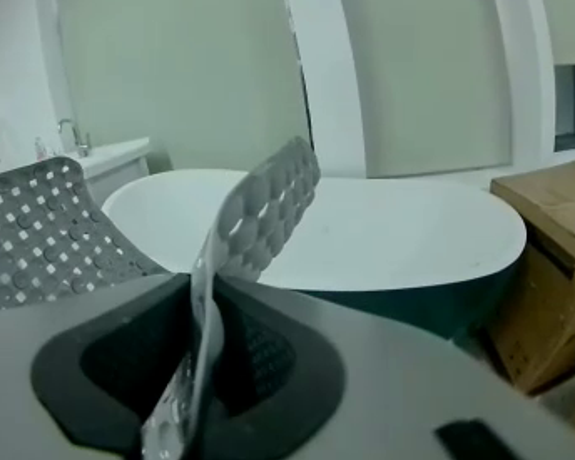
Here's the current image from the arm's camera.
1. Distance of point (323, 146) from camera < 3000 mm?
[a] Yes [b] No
[a]
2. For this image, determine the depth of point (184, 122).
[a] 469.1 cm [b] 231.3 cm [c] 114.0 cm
[c]
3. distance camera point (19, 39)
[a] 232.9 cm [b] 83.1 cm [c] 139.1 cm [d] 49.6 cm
[b]
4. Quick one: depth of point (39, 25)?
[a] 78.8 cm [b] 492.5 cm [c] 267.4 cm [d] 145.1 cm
[a]
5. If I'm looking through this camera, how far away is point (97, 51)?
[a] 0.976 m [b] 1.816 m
[a]
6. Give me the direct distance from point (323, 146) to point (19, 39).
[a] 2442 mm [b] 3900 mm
[a]
